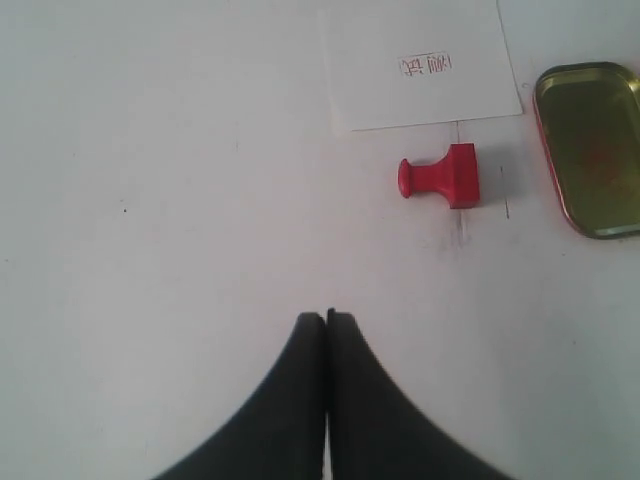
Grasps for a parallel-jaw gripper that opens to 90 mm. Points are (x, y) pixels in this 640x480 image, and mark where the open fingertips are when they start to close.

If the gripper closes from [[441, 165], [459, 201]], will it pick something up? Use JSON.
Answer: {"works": false, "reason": "too_narrow"}

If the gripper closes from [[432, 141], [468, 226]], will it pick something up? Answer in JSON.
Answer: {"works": true}

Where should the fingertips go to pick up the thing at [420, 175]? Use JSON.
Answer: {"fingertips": [[446, 136], [446, 225]]}

